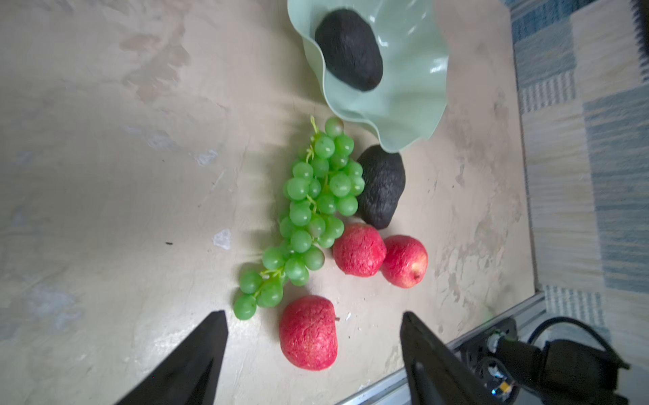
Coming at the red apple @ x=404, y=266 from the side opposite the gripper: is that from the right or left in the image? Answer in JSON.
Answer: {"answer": "right"}
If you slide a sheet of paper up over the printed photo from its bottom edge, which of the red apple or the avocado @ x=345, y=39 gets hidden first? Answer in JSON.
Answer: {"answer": "the red apple"}
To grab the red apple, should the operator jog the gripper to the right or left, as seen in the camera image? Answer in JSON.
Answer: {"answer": "right"}
